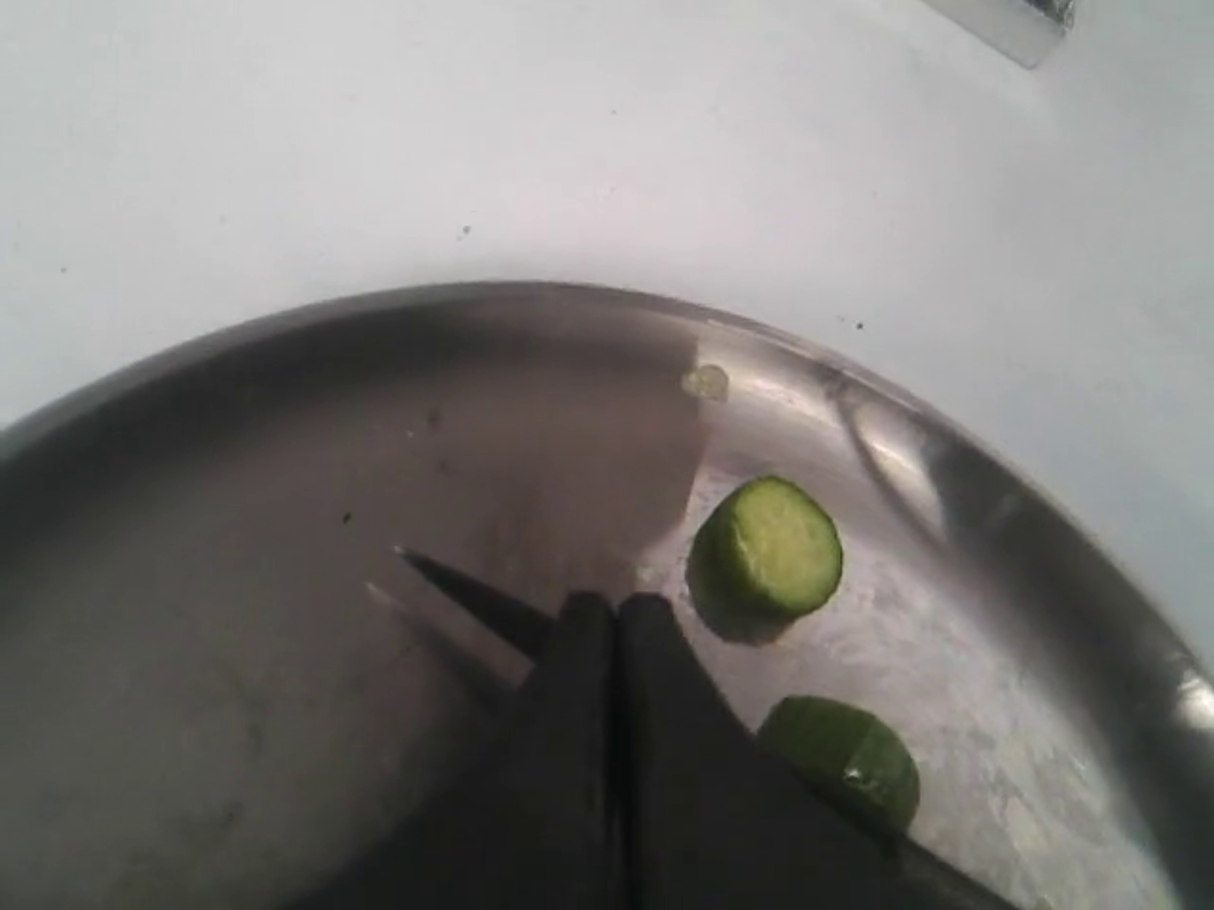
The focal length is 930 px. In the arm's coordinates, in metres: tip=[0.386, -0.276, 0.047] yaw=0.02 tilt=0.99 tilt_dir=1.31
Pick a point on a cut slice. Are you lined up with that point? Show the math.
Cut slice: at (848, 757)
Where the gripper would land, going straight down: (561, 702)
Offset right in the picture ≈ 0.044 m
Offset up in the picture ≈ -0.005 m
Picture right, in the arm's axes = (cos(yaw), sin(yaw)) = (cos(0.02), sin(0.02)) = (1.000, 0.020)
Picture up, in the arm's axes = (-sin(yaw), cos(yaw)) = (-0.020, 1.000)
Move = offset right × picture right + offset up × picture up = 0.044 × (1.000, 0.020) + (-0.005) × (-0.020, 1.000) = (0.044, -0.004) m
Goal = tip + move = (0.386, -0.276) + (0.044, -0.004) = (0.430, -0.280) m
Length of the move = √(0.044² + (-0.004)²) = 0.044 m
Lined up (within 0.02 m)? 0.044 ≥ 0.02, so no
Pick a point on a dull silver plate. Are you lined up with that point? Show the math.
Dull silver plate: at (238, 691)
Where the gripper would land, going straight down: (561, 702)
Offset right in the picture ≈ -0.043 m
Offset up in the picture ≈ -0.003 m
Picture right, in the arm's axes = (cos(yaw), sin(yaw)) = (cos(0.02), sin(0.02)) = (1.000, 0.020)
Picture up, in the arm's axes = (-sin(yaw), cos(yaw)) = (-0.020, 1.000)
Move = offset right × picture right + offset up × picture up = -0.043 × (1.000, 0.020) + (-0.003) × (-0.020, 1.000) = (-0.043, -0.004) m
Goal = tip + move = (0.386, -0.276) + (-0.043, -0.004) = (0.343, -0.280) m
Length of the move = √((-0.043)² + (-0.004)²) = 0.043 m
Lined up (within 0.02 m)? 0.043 ≥ 0.02, so no
